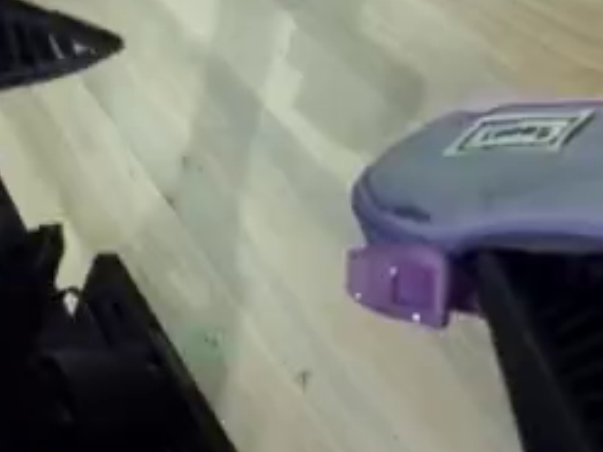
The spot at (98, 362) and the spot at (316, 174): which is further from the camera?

That's the spot at (98, 362).

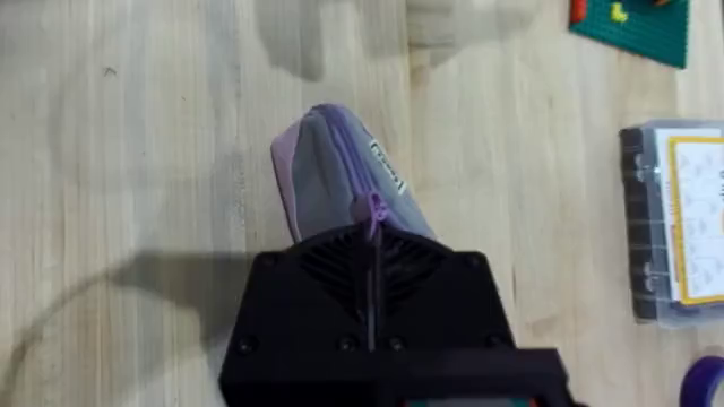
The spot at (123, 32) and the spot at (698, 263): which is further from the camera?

That's the spot at (698, 263).

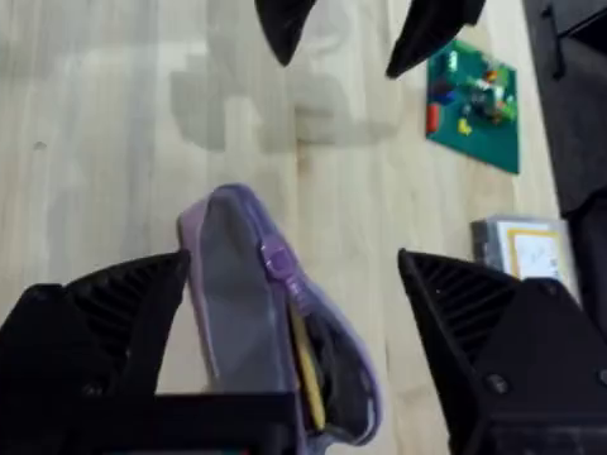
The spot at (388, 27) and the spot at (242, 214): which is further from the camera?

That's the spot at (388, 27).

